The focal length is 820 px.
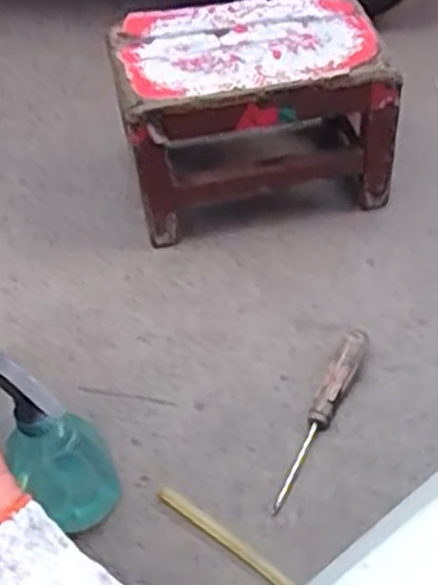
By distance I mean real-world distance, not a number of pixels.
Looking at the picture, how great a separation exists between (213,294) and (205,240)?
0.081m

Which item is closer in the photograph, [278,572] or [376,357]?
[278,572]

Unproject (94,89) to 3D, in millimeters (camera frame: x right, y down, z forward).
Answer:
(-161, -262, 1175)

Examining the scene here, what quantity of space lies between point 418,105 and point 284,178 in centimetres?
28.7

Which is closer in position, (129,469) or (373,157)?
(129,469)

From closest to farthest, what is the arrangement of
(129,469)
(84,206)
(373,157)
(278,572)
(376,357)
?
(278,572) → (129,469) → (376,357) → (373,157) → (84,206)

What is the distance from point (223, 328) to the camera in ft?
2.863

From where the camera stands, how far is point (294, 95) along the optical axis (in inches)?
33.70

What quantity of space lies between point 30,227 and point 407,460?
52.0 cm

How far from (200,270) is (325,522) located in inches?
13.61

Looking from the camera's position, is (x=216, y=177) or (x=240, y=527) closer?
(x=240, y=527)

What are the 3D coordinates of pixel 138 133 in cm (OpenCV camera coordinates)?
(-7.7, -15.2, 86.3)

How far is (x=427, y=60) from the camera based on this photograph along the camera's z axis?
3.833 feet

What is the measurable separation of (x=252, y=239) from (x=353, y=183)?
0.480 ft

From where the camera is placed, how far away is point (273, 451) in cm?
76.1

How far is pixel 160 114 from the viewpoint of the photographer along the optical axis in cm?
84.4

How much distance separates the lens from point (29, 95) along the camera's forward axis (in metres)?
1.176

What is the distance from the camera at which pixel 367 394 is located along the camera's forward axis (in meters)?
0.794

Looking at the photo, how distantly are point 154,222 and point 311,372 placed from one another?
25.7cm

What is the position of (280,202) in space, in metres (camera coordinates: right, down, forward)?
(0.076, -0.104, 1.009)

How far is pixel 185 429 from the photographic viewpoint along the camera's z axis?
78.3 cm

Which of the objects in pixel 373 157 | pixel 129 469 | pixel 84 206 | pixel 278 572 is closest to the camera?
pixel 278 572

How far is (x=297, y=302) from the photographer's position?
0.888 m
